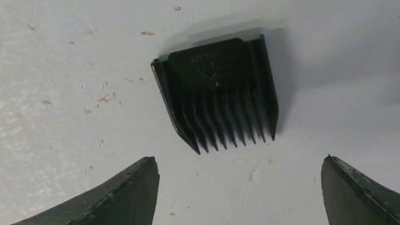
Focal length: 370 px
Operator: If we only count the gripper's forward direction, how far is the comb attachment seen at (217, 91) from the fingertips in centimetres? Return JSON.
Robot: {"result_cm": 3.1}
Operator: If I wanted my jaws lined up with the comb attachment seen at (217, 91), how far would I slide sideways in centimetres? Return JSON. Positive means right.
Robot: {"right_cm": -1.0}
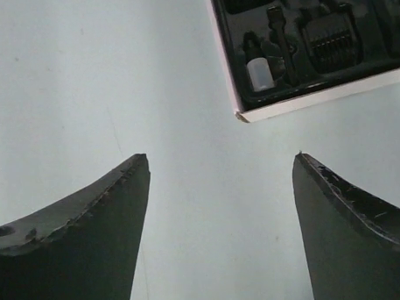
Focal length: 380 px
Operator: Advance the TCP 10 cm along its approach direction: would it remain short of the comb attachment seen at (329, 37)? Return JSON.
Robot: {"result": true}
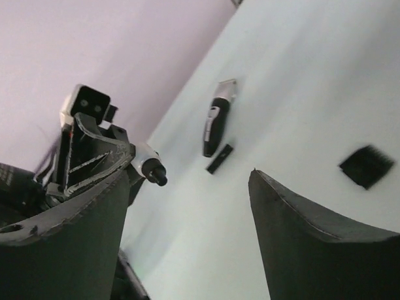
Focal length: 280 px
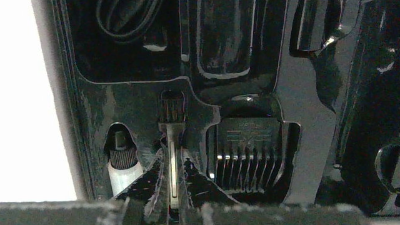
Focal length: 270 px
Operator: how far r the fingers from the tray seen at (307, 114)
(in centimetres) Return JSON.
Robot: {"result_cm": 7.6}
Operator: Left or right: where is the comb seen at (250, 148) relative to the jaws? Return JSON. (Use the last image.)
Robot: {"result": "right"}
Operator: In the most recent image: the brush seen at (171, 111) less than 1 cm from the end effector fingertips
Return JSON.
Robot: {"result": false}
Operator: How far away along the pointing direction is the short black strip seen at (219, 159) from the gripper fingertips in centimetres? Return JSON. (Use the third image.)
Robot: {"result_cm": 23.6}
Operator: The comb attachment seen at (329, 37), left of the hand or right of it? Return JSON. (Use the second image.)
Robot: {"result": "right"}
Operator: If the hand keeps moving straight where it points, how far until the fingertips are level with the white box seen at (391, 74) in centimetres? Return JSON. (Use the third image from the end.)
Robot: {"result_cm": 16.8}
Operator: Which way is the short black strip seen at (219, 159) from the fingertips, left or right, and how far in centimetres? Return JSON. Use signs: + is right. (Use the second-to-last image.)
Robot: {"right_cm": 5.6}
